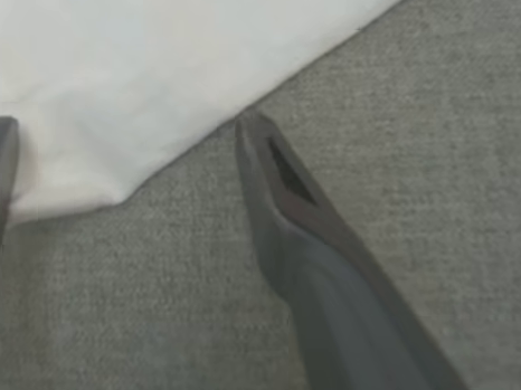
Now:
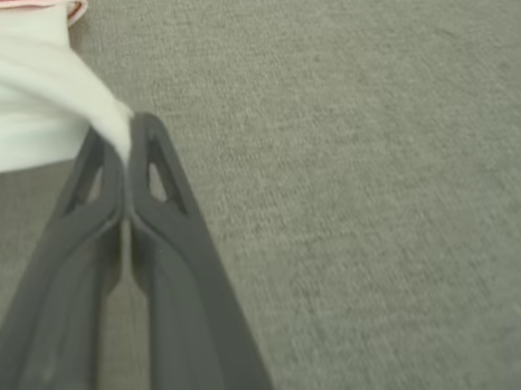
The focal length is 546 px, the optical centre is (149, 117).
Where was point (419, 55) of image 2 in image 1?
out of view
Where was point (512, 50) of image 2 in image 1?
out of view
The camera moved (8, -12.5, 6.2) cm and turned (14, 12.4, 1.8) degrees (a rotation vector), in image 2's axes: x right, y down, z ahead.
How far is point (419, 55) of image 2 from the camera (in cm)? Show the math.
In image 1: out of view, so can't triangulate
Depth ≈ 18.5 cm
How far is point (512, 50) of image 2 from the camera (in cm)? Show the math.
In image 1: out of view, so can't triangulate
Depth ≈ 18.8 cm
